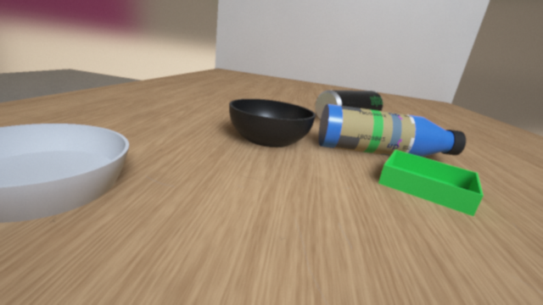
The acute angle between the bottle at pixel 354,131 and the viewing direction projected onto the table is 88°.
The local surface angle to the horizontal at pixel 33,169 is 0°.
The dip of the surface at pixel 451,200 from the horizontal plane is 90°.
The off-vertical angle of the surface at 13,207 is 22°.
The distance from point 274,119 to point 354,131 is 94 mm.
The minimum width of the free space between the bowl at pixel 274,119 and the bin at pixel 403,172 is 86 mm.
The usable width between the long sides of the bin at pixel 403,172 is 56 mm.
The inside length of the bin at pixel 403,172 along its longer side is 71 mm.
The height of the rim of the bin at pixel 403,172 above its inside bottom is 17 mm.
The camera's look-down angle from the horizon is 21°.
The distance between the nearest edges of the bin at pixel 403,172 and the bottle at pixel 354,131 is 14 mm.
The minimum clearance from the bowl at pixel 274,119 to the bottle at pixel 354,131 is 13 mm.
